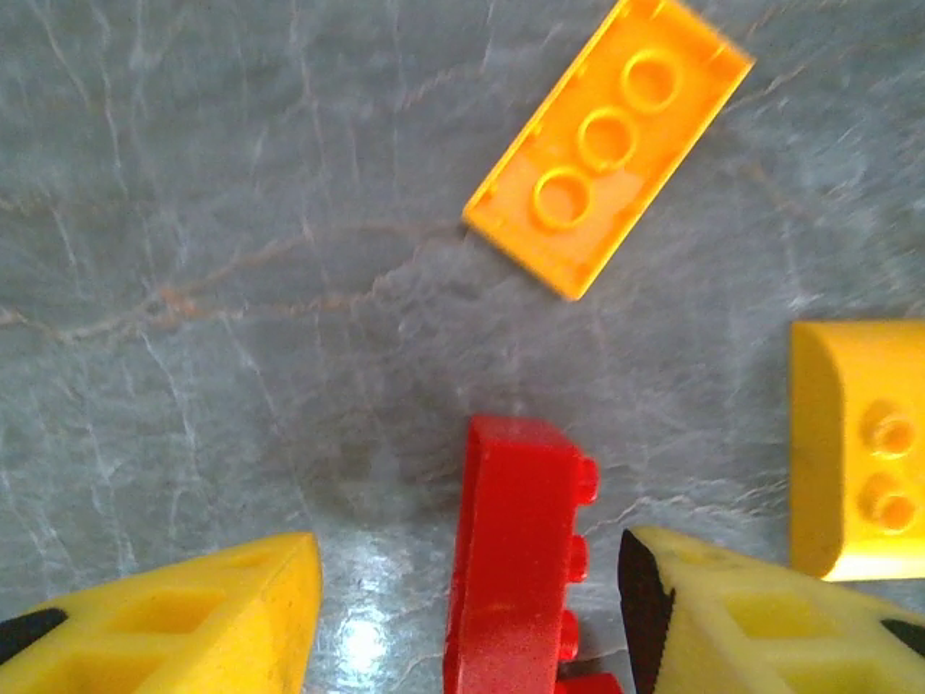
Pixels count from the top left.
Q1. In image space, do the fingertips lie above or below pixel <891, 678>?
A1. In the picture, the fingertips are above pixel <891, 678>.

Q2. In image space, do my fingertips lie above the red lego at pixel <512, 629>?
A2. Yep.

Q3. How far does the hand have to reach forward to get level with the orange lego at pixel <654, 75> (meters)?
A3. 0.069 meters ahead.

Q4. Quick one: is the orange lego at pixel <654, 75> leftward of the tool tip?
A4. Nope

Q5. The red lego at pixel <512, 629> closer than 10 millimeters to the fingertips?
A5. Nope

